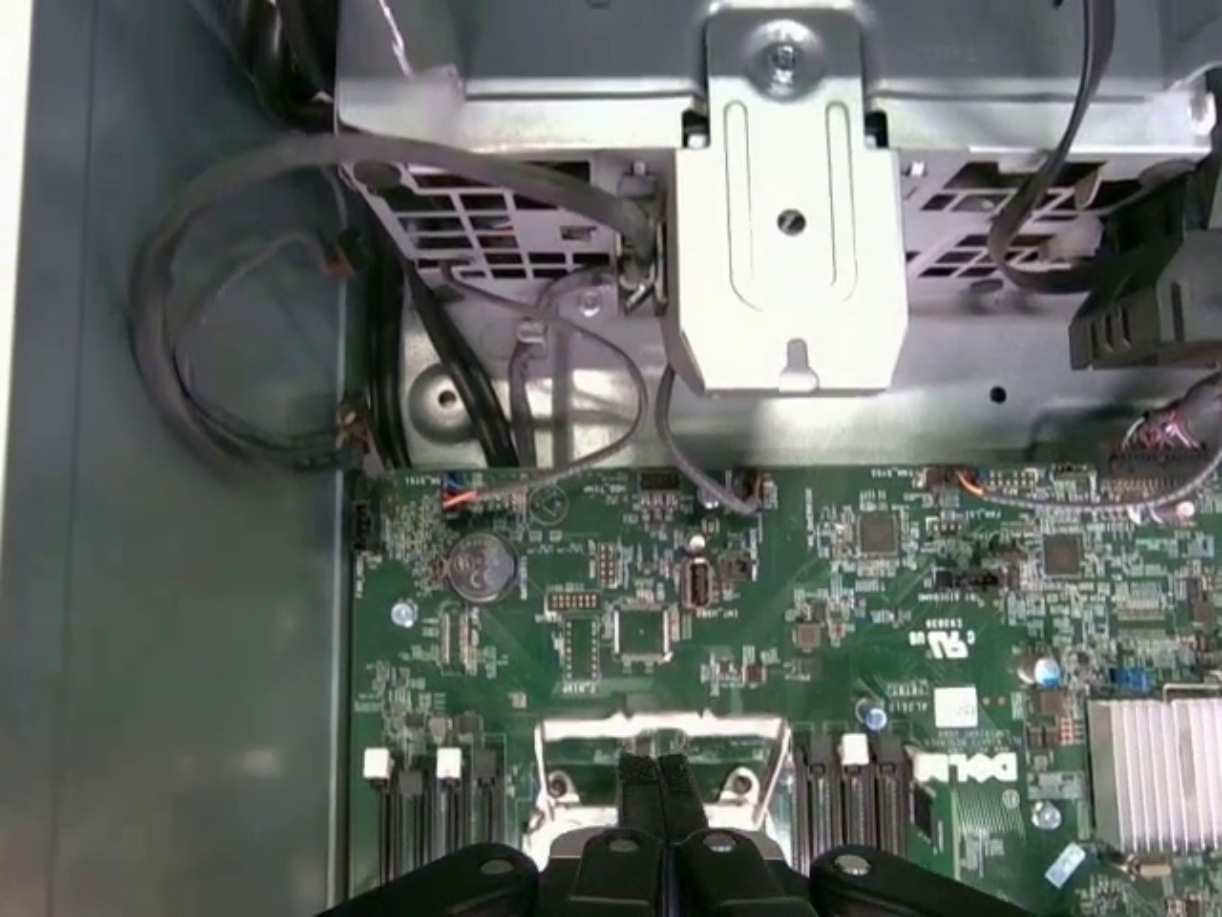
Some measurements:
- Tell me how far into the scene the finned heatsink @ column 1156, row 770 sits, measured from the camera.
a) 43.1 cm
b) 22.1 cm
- b
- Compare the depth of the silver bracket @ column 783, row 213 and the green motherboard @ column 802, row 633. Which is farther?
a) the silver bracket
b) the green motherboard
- b
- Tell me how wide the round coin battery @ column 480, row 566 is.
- 2.1 cm
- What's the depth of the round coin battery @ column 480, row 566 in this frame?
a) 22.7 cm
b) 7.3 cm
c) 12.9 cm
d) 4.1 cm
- a
